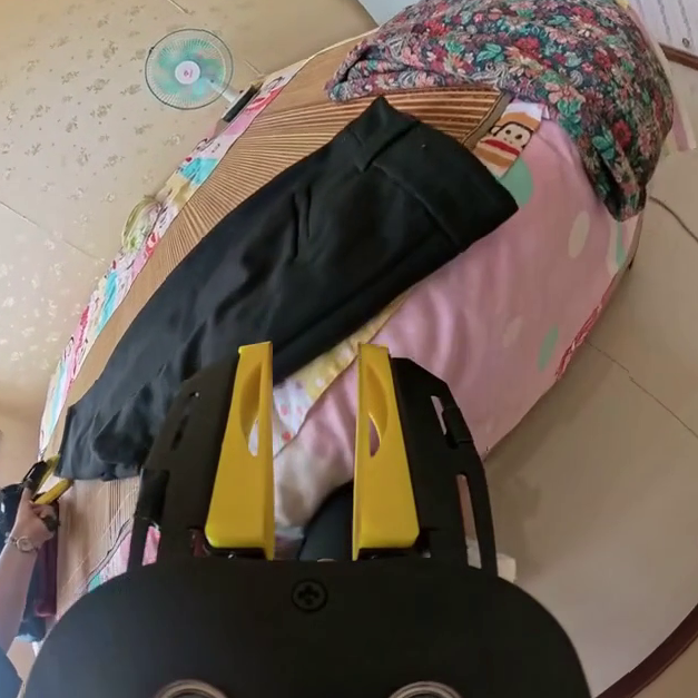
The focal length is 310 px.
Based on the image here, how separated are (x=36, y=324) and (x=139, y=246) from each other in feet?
3.14

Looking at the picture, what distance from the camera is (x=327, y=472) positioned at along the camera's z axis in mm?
223

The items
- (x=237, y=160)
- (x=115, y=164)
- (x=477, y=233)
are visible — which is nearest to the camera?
(x=477, y=233)

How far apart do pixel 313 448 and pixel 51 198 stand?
1.71 metres

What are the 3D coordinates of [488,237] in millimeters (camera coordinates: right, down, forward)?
(96, -75, 198)

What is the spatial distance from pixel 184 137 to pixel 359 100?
1.27m

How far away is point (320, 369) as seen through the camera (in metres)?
0.22

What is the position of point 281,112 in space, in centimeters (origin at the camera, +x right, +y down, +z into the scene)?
(-13.8, -53.5, 58.4)

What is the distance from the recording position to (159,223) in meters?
0.90

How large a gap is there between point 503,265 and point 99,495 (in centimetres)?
60.3

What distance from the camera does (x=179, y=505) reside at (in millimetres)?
60

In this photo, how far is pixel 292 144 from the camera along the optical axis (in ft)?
1.46

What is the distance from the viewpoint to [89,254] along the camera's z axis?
3.882 feet

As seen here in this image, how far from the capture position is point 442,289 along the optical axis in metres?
0.20

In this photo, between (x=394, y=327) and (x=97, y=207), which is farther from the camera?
(x=97, y=207)

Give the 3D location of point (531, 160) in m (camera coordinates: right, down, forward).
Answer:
(0.142, -0.140, 0.193)

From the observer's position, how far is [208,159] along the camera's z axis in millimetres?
872

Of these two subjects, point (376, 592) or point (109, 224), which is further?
point (109, 224)

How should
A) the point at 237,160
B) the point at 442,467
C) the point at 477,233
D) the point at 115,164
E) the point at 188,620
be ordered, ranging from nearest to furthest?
the point at 188,620
the point at 442,467
the point at 477,233
the point at 237,160
the point at 115,164

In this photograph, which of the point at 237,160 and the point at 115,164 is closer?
the point at 237,160

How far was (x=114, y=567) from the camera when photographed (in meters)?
0.25

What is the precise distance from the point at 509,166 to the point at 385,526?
0.24 m

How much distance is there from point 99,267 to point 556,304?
179.4cm
